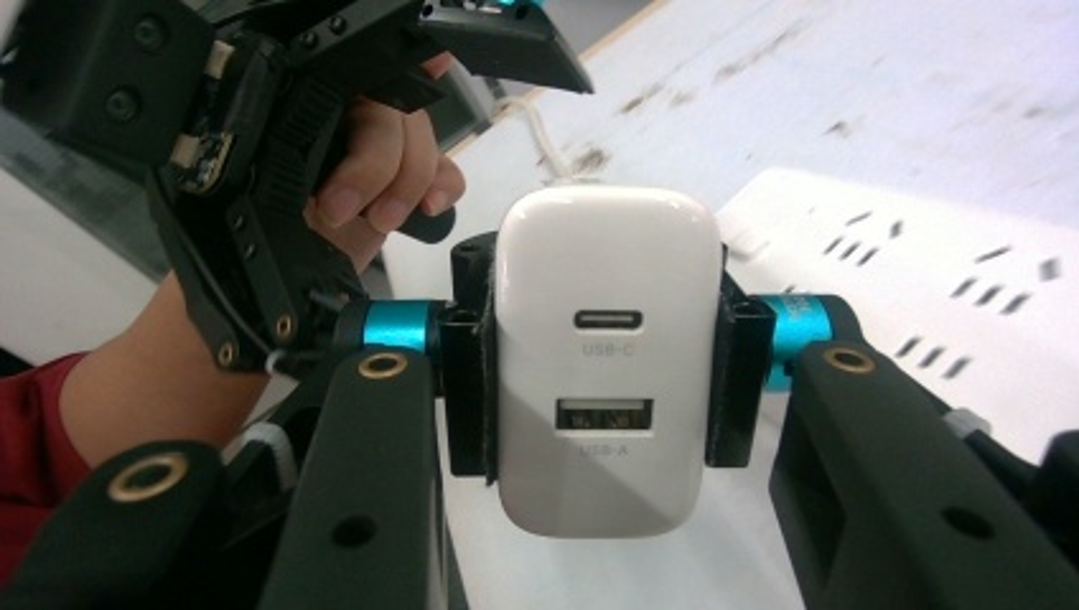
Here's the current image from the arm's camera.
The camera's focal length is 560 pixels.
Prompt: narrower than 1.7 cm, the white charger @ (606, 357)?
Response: no

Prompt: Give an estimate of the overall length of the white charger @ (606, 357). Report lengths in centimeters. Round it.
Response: I'd put the white charger @ (606, 357) at 6 cm.

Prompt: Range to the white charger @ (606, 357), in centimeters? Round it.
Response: I'd estimate 9 cm.

